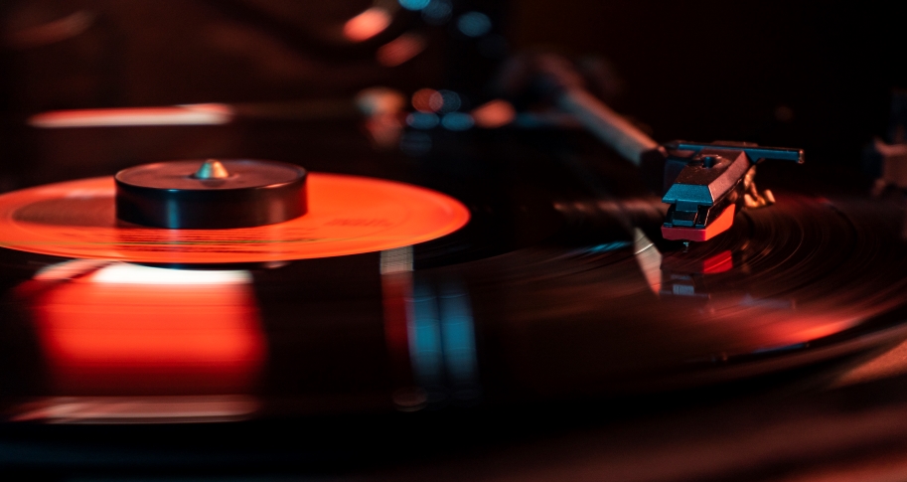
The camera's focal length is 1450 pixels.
Input: I want to know how far the black plastic puck at (212, 193) is from the camera. Give it in mm. Tell me briefly.
Output: The black plastic puck at (212, 193) sits about 306 mm away.
Input: how long is the black plastic puck at (212, 193)
Give it in mm. Tell me briefly.
Output: I'd say 41 mm.
